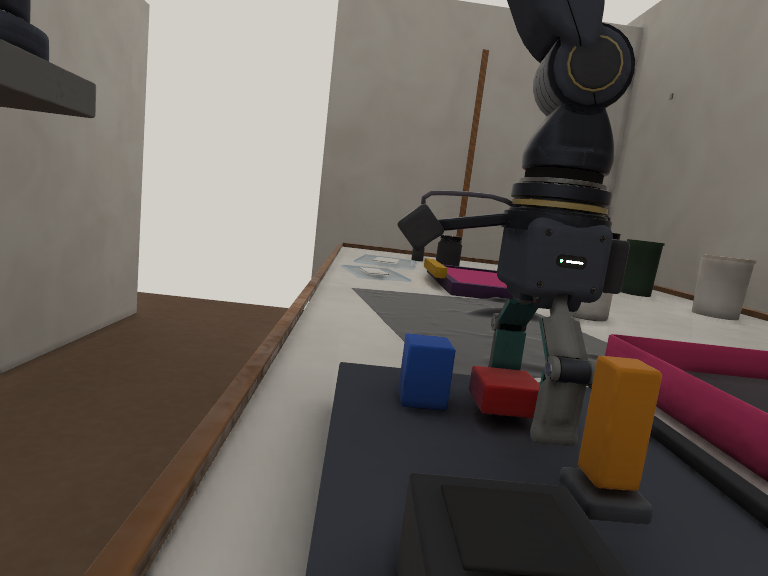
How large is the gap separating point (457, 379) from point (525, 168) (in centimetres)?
21.0

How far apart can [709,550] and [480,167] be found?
296.6 cm

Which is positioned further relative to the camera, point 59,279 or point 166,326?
point 166,326

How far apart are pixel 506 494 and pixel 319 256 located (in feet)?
9.669

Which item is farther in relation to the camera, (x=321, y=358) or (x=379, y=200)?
(x=379, y=200)

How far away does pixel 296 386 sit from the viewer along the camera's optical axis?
0.500m

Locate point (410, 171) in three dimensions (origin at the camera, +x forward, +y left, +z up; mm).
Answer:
(3022, -165, 727)

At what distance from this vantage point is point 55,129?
2.347 metres

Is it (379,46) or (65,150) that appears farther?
(379,46)

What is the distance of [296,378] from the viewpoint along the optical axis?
523 mm

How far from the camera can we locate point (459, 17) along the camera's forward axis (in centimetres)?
289.2

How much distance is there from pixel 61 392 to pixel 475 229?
2.358 metres

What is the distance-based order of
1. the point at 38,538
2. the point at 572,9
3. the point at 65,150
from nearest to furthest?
1. the point at 572,9
2. the point at 38,538
3. the point at 65,150

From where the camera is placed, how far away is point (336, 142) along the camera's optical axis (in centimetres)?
297.6

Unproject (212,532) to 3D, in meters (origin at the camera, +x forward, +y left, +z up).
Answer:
(0.271, 0.096, -0.137)

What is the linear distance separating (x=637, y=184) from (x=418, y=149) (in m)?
1.301

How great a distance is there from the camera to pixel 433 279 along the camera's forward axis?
1525 mm

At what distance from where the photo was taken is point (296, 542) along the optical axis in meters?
0.271

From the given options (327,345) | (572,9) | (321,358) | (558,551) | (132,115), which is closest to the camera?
(558,551)

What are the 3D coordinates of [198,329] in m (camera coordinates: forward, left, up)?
(3.222, 1.234, -0.276)

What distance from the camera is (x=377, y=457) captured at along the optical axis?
0.954 ft

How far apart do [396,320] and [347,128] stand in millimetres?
2354

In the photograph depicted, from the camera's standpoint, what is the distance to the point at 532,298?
320 mm
